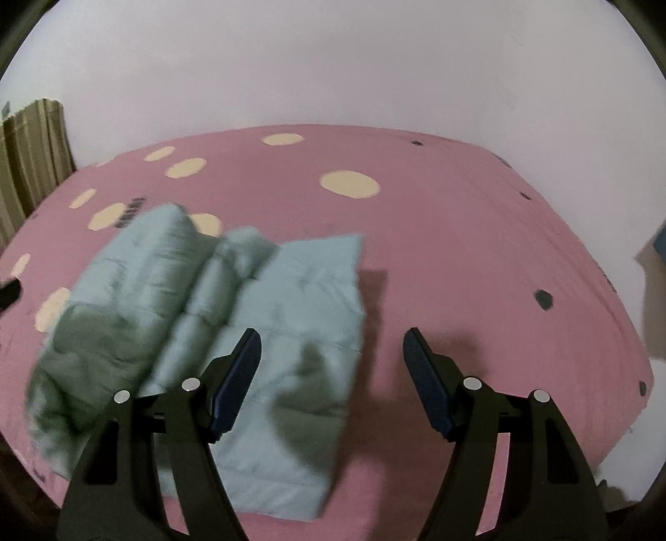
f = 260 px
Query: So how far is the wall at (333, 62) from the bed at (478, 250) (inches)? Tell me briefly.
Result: About 28.2in.
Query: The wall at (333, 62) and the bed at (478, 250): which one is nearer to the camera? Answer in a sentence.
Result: That would be the bed.
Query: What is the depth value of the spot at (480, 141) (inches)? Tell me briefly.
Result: Close to 32.1in.
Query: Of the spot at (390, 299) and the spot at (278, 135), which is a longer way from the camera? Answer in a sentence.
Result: The spot at (278, 135) is the farther one.
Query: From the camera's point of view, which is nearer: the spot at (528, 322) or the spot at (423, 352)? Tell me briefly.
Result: The spot at (423, 352), I think.
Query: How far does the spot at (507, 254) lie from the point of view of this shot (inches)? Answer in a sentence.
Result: I'd say 14.1in.
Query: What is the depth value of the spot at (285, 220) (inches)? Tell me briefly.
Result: 14.9in, roughly.
